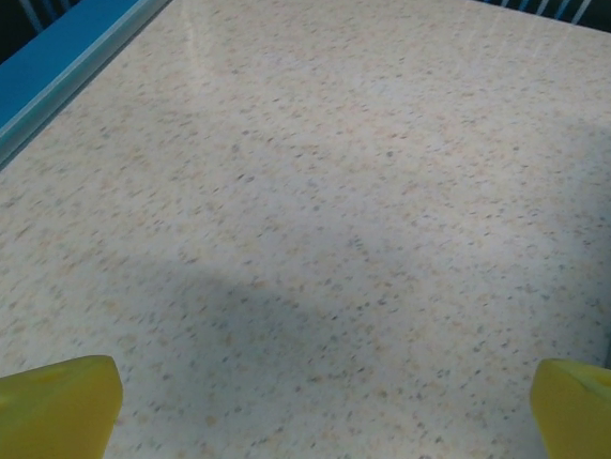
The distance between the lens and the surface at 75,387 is 0.080 metres.
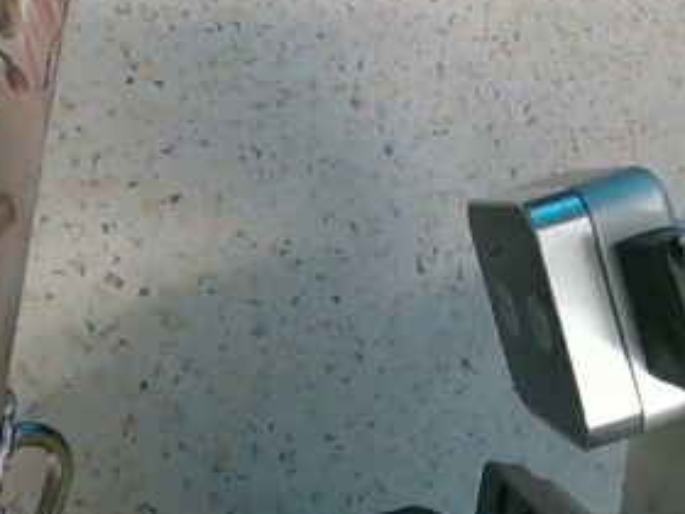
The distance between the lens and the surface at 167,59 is 0.248 metres.
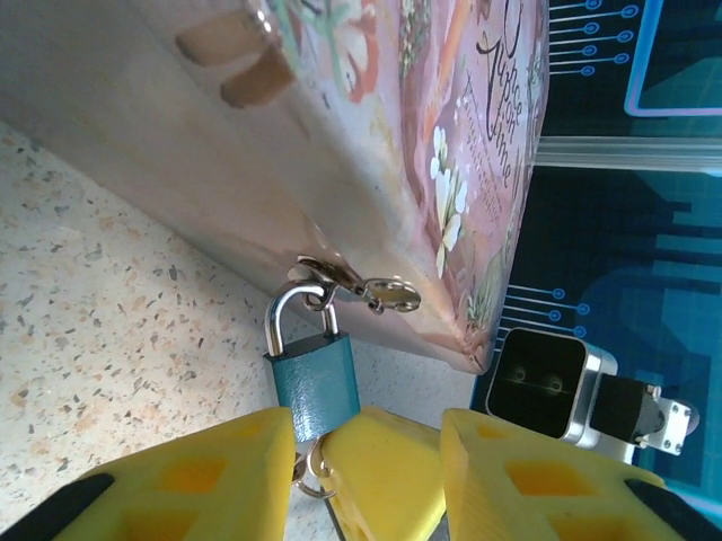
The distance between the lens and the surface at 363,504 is 0.116 metres.
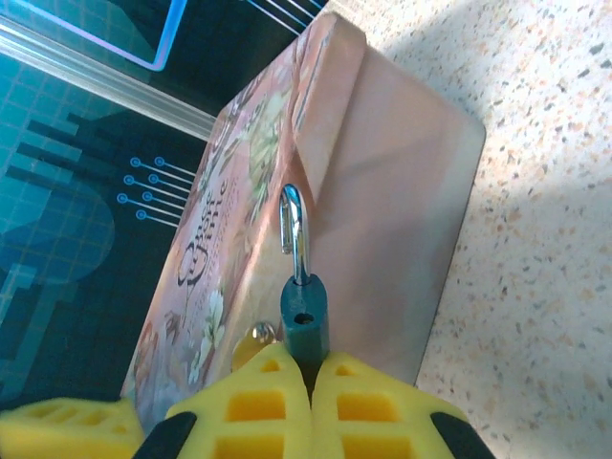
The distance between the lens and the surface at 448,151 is 0.152 metres.
